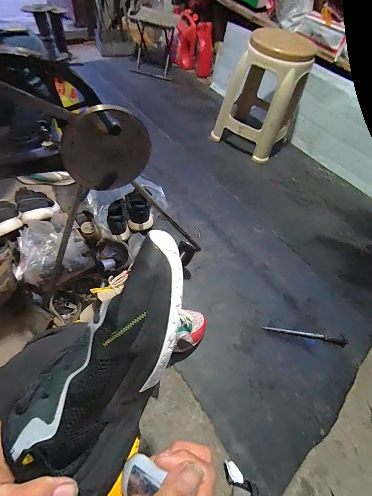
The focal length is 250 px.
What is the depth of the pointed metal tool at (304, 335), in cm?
75.5
